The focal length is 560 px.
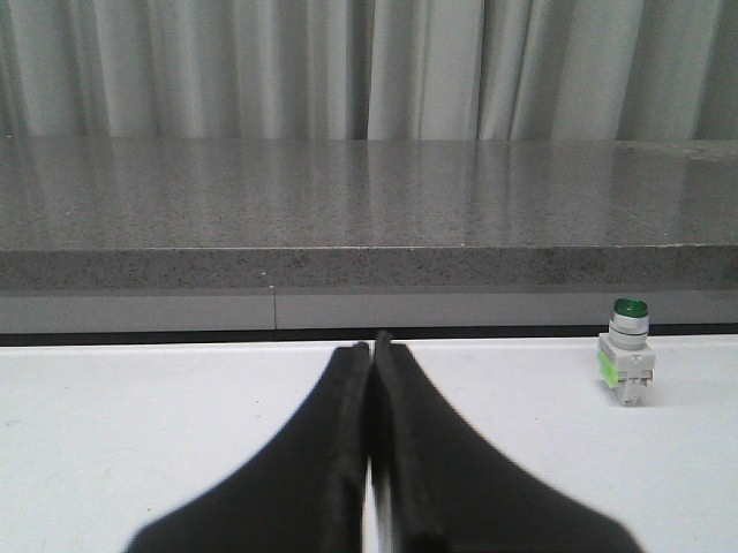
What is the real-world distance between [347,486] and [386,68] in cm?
106.5

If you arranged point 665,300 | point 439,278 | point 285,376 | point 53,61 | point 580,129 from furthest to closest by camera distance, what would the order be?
point 580,129 > point 53,61 > point 665,300 > point 439,278 > point 285,376

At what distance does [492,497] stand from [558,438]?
38.5 centimetres

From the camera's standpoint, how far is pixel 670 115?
118.1cm

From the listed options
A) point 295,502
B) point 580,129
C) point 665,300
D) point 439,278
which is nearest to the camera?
point 295,502

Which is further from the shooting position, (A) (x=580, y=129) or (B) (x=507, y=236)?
(A) (x=580, y=129)

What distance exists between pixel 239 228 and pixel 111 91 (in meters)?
0.673

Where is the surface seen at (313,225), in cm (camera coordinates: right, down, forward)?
(-5.8, -2.6, 57.4)

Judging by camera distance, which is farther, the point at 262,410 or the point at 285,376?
the point at 285,376

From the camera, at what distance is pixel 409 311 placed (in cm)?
54.6

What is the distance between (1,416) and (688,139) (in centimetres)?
123.6

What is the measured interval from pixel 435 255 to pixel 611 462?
0.705 feet

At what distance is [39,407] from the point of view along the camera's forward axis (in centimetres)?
44.3

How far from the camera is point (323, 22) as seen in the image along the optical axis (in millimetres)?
1053

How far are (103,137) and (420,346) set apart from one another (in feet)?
2.789

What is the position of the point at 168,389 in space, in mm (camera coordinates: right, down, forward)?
(-165, 114, 467)

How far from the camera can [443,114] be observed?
43.36 inches

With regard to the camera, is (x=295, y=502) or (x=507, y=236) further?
(x=507, y=236)

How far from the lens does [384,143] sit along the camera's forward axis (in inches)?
42.40

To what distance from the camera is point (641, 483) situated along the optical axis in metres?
0.370

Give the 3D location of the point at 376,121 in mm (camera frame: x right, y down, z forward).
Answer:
(13, -252, 1101)

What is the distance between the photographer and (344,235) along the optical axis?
542 mm

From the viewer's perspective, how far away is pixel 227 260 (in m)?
0.510
